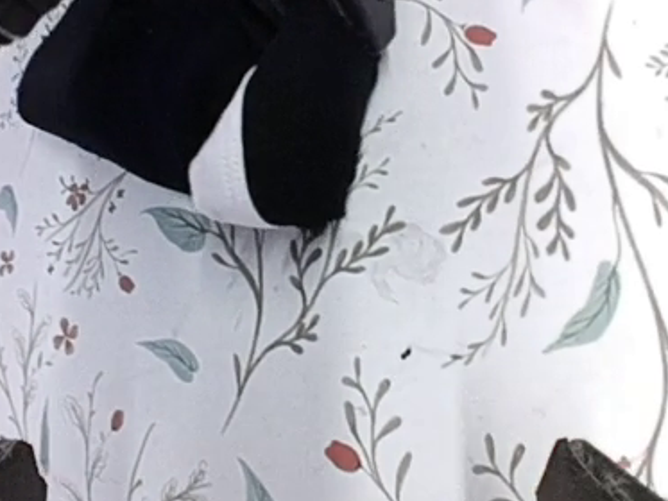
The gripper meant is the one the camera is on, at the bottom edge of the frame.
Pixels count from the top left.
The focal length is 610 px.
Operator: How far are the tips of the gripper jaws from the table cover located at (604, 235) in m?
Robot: 0.104 meters
